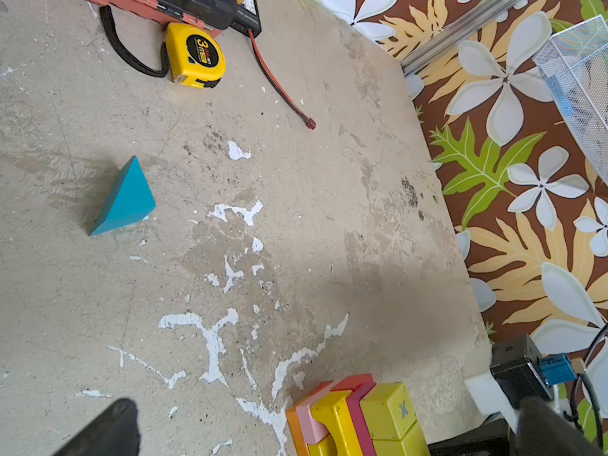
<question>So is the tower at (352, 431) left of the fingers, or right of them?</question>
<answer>right</answer>
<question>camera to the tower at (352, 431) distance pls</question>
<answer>0.313 meters</answer>
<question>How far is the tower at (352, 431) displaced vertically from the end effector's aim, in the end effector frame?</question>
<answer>0.207 meters down</answer>
